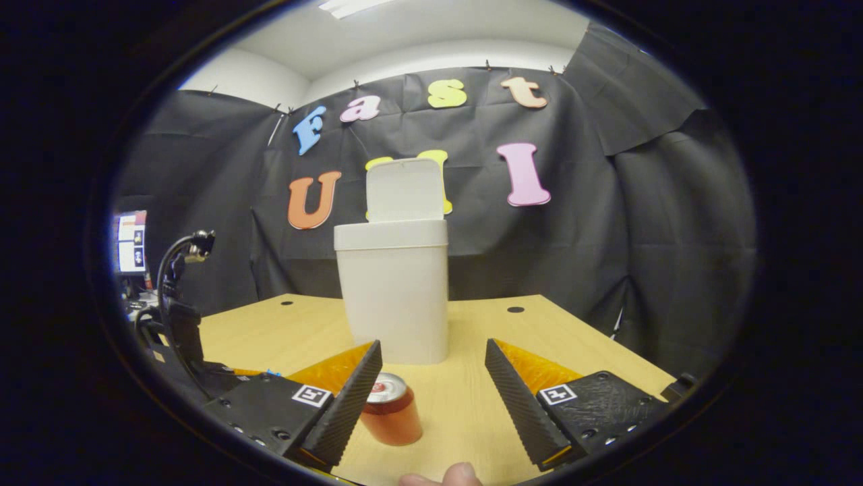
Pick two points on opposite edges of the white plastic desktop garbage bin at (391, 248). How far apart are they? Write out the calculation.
Real span ≈ 19.0 cm
Edge pixels: (337, 262), (447, 261)
Span in pixels = √((447 − 337)² + (262 − 261)²) = 110 px
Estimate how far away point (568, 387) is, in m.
0.06
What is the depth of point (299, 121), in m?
0.93
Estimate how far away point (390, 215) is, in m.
0.53
